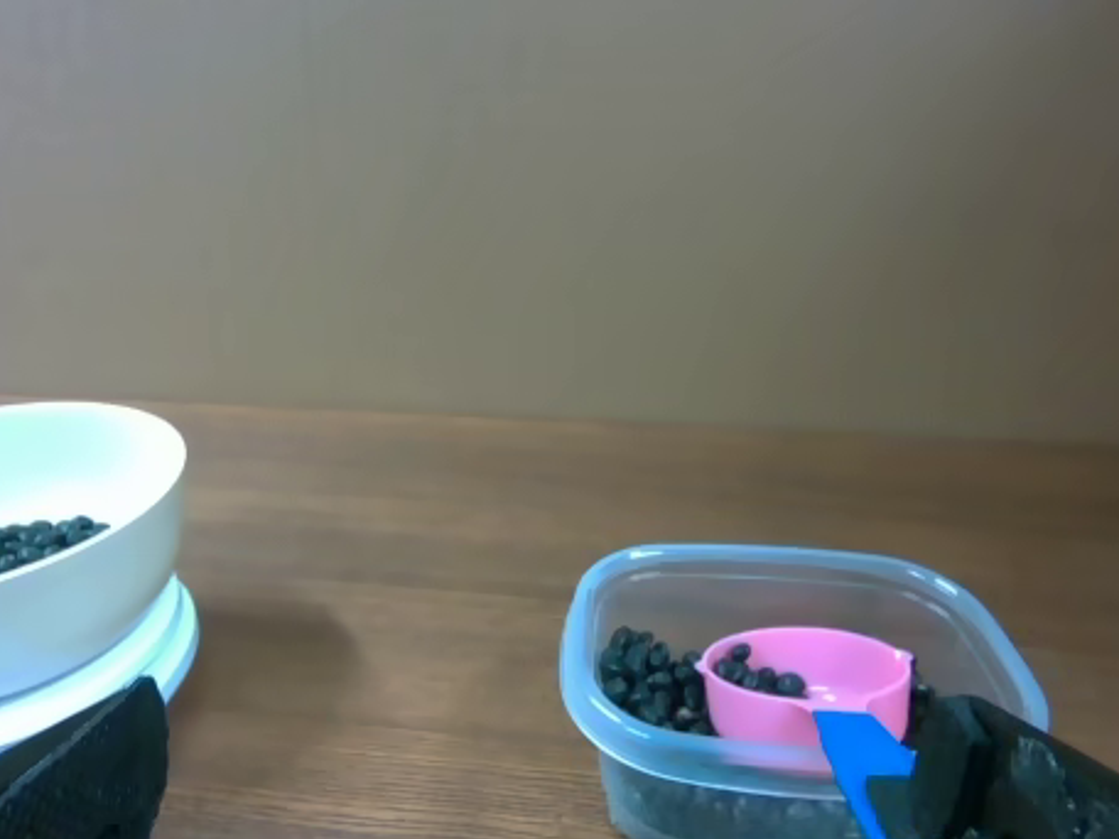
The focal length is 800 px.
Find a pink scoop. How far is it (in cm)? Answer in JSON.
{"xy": [852, 670], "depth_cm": 31.3}
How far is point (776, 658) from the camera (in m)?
0.322
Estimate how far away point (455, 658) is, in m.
0.382
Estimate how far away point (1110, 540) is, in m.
0.491
